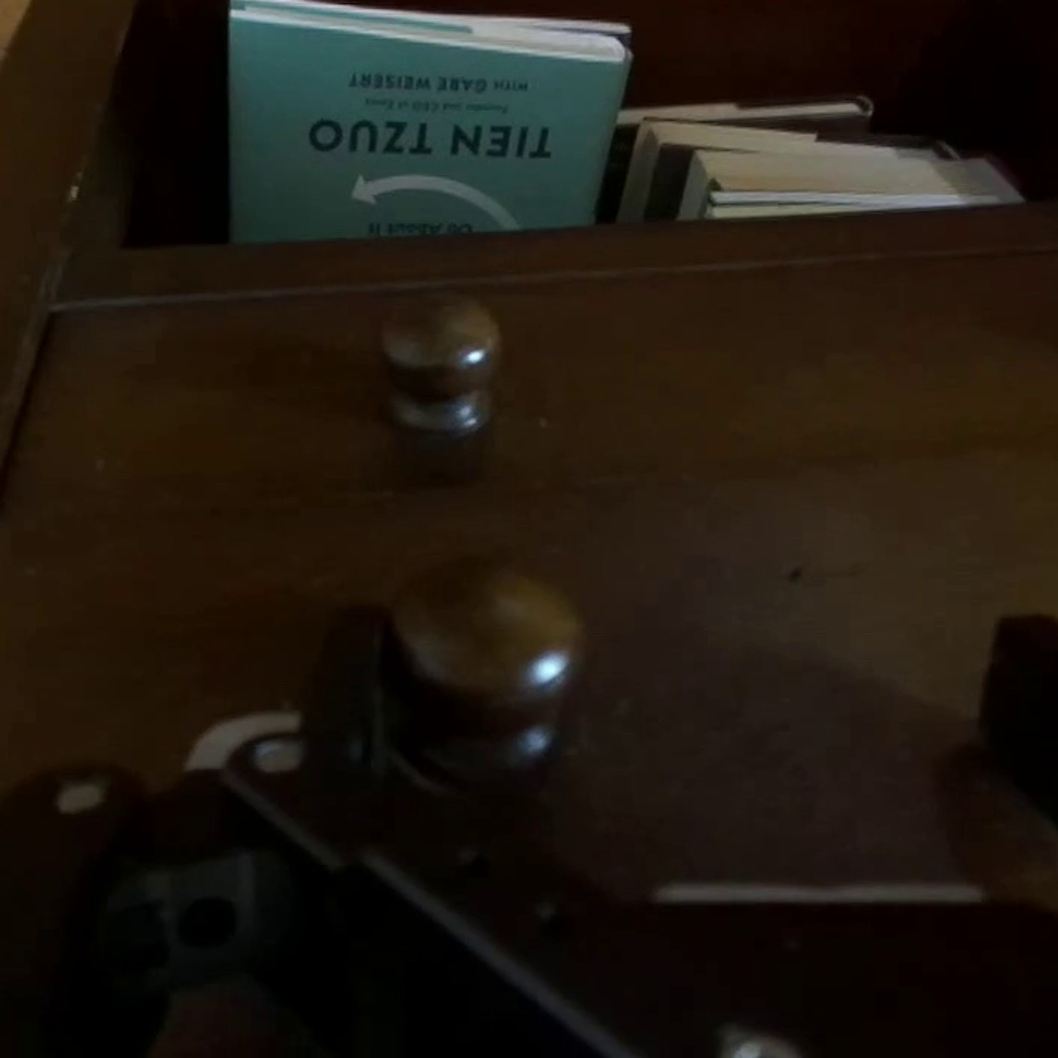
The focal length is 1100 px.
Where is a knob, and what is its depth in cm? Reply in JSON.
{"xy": [443, 329], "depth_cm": 23.0}
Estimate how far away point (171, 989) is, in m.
0.115
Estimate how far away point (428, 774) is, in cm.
16.4
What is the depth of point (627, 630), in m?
0.189
